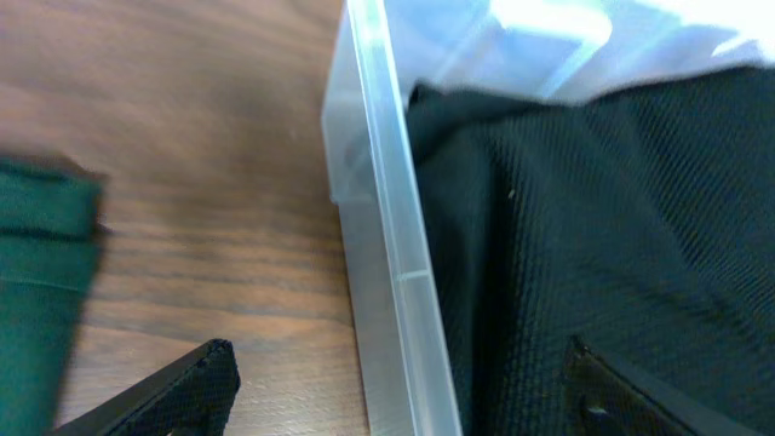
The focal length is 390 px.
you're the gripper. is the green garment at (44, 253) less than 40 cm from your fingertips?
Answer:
yes
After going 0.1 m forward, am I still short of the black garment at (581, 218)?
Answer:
no
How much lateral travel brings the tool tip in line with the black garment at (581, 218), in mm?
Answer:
right: 83
